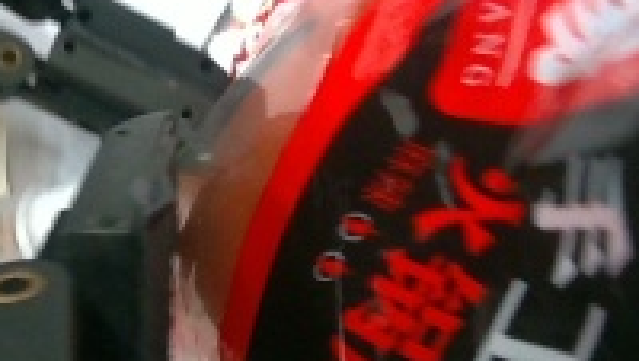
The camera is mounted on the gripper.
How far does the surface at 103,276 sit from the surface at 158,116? Around 3.6 cm
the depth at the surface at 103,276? Around 7.2 cm
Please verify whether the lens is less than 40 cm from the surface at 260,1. Yes
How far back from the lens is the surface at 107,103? Around 13.9 cm
